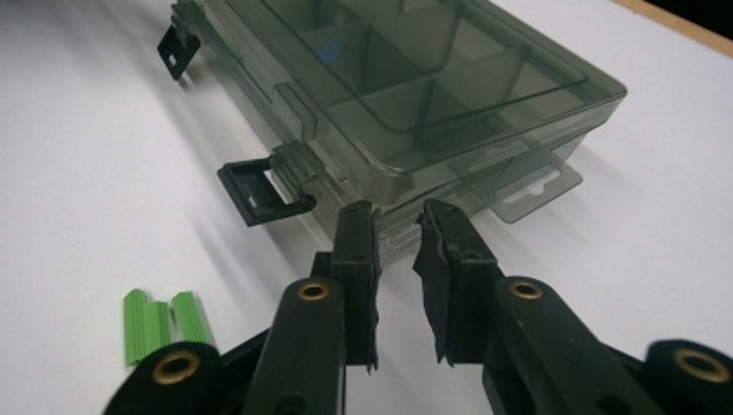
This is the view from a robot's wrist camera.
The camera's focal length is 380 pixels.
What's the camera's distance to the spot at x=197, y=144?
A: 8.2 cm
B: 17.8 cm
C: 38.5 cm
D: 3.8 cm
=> B
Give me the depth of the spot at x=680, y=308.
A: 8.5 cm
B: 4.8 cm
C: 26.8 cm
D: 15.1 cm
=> D
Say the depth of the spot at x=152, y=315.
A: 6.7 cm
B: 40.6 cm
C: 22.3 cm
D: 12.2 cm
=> D
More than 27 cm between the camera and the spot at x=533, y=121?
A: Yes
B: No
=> B
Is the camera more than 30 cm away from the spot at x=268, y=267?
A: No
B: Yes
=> A
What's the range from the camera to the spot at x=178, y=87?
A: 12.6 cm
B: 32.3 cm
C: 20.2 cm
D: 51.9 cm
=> C
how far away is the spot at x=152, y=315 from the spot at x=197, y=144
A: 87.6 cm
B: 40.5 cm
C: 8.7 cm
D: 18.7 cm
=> C
